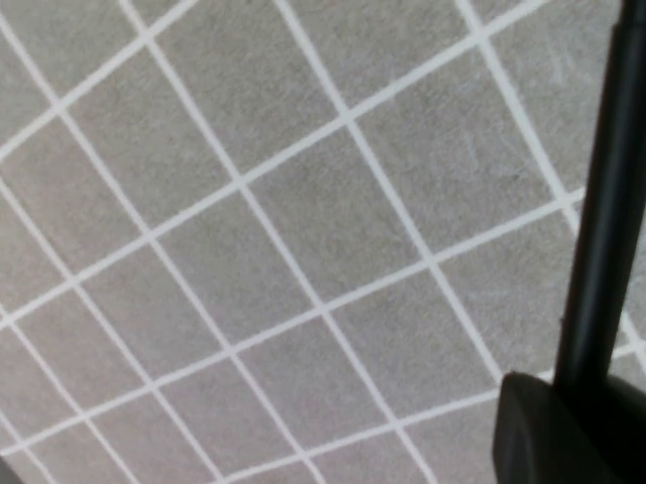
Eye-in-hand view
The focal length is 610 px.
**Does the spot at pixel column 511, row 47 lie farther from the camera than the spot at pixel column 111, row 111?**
no

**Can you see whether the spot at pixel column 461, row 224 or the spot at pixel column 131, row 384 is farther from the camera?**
the spot at pixel column 131, row 384

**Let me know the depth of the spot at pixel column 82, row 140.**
19.9 centimetres

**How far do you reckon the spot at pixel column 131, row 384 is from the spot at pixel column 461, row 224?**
13.0 centimetres

